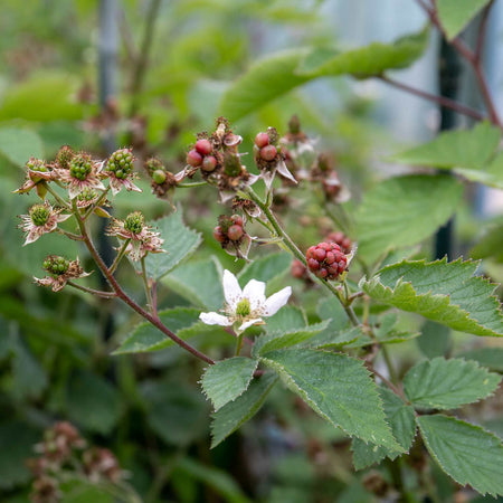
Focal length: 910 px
the dark vertical post near (446, 124) vs the green stem near (146, 286) nearer:
green stem
the unripe red blackberry near (326, 261) physical width (mm):
13
camera depth of the unripe red blackberry near (326, 261) (mm):
293
